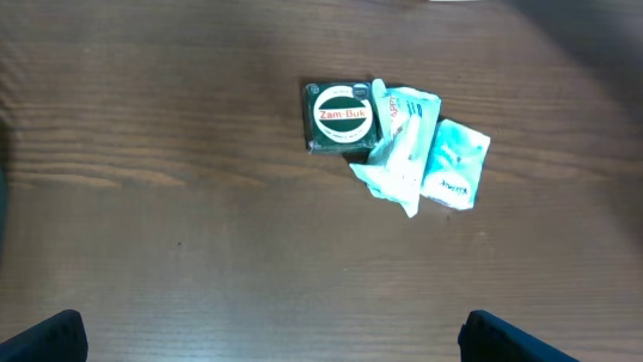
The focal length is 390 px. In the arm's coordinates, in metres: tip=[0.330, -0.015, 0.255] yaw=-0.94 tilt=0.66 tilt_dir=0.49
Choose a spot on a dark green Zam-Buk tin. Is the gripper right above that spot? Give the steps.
Dark green Zam-Buk tin: at (340, 117)
Going straight down, the gripper lands at: (235, 289)
Error right in the image ≈ 0.091 m
Error up in the image ≈ 0.157 m
Image right, in the arm's axes = (cos(yaw), sin(yaw)) = (cos(-0.94), sin(-0.94)) = (0.590, -0.808)
Image up, in the arm's axes = (-sin(yaw), cos(yaw)) = (0.808, 0.590)
Move = error right × image right + error up × image up = 0.091 × (0.590, -0.808) + 0.157 × (0.808, 0.590) = (0.181, 0.019) m
Target = tip + move = (0.330, -0.015) + (0.181, 0.019) = (0.511, 0.004) m
Length of the move = √(0.181² + 0.019²) = 0.182 m
Lined up (within 0.02 m)? 0.182 ≥ 0.02, so no
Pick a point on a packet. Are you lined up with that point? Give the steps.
Packet: at (461, 143)
Going straight down, the gripper lands at: (235, 289)
Error right in the image ≈ 0.208 m
Error up in the image ≈ 0.135 m
Image right, in the arm's axes = (cos(yaw), sin(yaw)) = (cos(-0.94), sin(-0.94)) = (0.590, -0.808)
Image up, in the arm's axes = (-sin(yaw), cos(yaw)) = (0.808, 0.590)
Move = error right × image right + error up × image up = 0.208 × (0.590, -0.808) + 0.135 × (0.808, 0.590) = (0.232, -0.088) m
Target = tip + move = (0.330, -0.015) + (0.232, -0.088) = (0.562, -0.103) m
Length of the move = √(0.232² + (-0.088)²) = 0.248 m
Lined up (within 0.02 m)? 0.248 ≥ 0.02, so no
